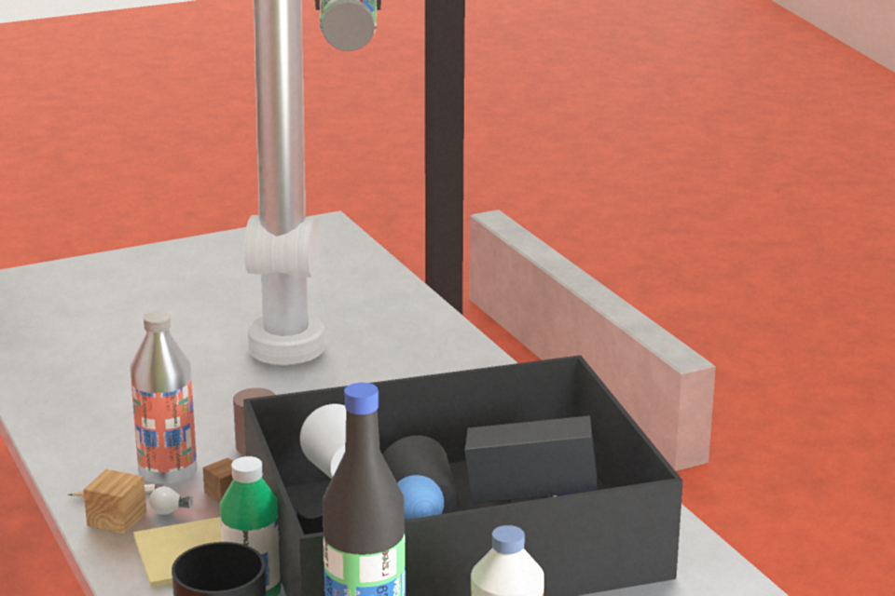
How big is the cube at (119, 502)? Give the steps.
Actual span ≈ 7.0 cm
Endpoints: (84, 495), (145, 507)
Span in the image = √((145 - 84)² + (507 - 495)²) = 62 px
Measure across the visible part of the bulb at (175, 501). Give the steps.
Actual span ≈ 4.7 cm
Endpoints: (149, 501), (192, 501)
Span in the image = 192 - 149 = 43 px
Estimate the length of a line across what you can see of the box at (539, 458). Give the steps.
Actual span ≈ 13.5 cm
Endpoints: (467, 466), (594, 453)
Span in the image = √((594 - 467)² + (466 - 453)²) = 128 px
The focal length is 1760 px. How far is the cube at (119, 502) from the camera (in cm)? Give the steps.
Distance = focal length · actual span / span in the image = 1760 · 7.0 / 62 = 198.7 cm
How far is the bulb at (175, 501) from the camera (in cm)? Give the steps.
Distance = focal length · actual span / span in the image = 1760 · 4.7 / 43 = 192.4 cm
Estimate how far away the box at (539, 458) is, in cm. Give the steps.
Distance = focal length · actual span / span in the image = 1760 · 13.5 / 128 = 185.6 cm
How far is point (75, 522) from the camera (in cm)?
194.4
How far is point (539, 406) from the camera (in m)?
2.06
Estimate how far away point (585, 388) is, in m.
2.04
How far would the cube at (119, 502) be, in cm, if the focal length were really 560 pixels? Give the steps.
Distance = focal length · actual span / span in the image = 560 · 7.0 / 62 = 63.2 cm
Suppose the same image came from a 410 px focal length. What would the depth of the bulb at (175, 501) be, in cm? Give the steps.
Distance = focal length · actual span / span in the image = 410 · 4.7 / 43 = 44.8 cm
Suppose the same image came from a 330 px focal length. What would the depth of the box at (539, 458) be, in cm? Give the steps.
Distance = focal length · actual span / span in the image = 330 · 13.5 / 128 = 34.8 cm
